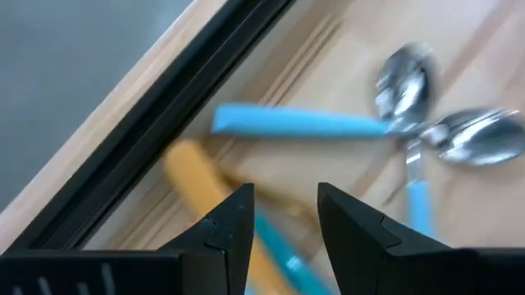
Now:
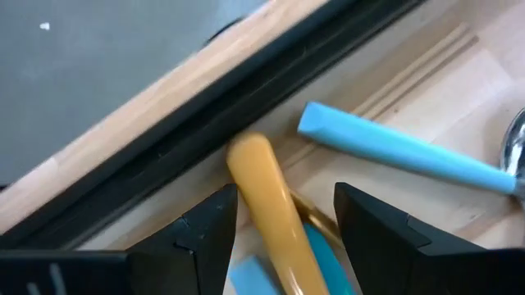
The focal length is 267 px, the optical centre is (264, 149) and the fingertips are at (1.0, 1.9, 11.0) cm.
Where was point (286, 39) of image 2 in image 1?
[186, 56]
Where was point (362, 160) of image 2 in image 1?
[276, 140]
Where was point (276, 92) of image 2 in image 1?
[188, 102]
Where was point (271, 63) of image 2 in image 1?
[178, 78]
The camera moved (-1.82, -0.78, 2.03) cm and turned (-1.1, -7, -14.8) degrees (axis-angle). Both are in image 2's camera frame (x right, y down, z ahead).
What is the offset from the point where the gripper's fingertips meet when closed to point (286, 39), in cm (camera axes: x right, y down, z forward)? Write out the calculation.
In image 1: (186, 56)
Lens distortion: small
With the camera's turn undone = (186, 56) rotated by (1.1, 7, 14.8) degrees = (246, 40)
Shift in x = 246 - 286 = -40 px
Pixels from centre = 246 - 264 = -18 px
Depth = (focal length * move right - pixels from centre * move ahead) / shift = (267 * (-1.82) - (-18) * 2.03) / (-40) = (-485.94 - (-36.54)) / (-40) = -449.4 / (-40) = 11.2 cm
Right of the camera = (x - centre x) * depth / focal length = (286 - 264) * 11.2 / 267 = 0.9 cm
Down from the camera = (y - centre y) * depth / focal length = (39 - 149) * 11.2 / 267 = -4.6 cm
Offset = (right, down, depth) - fingertips = (0.9, -4.6, 11.2) - (1.0, 1.9, 11.0) = (-0.1, -6.5, 0.2) cm
Would the fingertips close on that exact spot? no
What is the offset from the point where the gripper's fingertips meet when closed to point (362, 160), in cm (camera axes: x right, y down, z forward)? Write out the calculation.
In image 1: (276, 140)
Lens distortion: small
With the camera's turn undone = (276, 140) rotated by (1.1, 7, 14.8) degrees = (311, 142)
Shift in x = 311 - 362 = -51 px
Pixels from centre = 311 - 264 = 47 px
Depth = (focal length * move right - pixels from centre * move ahead) / shift = (267 * (-1.82) - 47 * 2.03) / (-51) = (-485.94 - 95.41) / (-51) = -581.35 / (-51) = 11.4 cm
Right of the camera = (x - centre x) * depth / focal length = (362 - 264) * 11.4 / 267 = 4.2 cm
Down from the camera = (y - centre y) * depth / focal length = (160 - 149) * 11.4 / 267 = 0.5 cm
Offset = (right, down, depth) - fingertips = (4.2, 0.5, 11.4) - (1.0, 1.9, 11.0) = (3.2, -1.4, 0.4) cm
Would the fingertips close on that exact spot? maybe
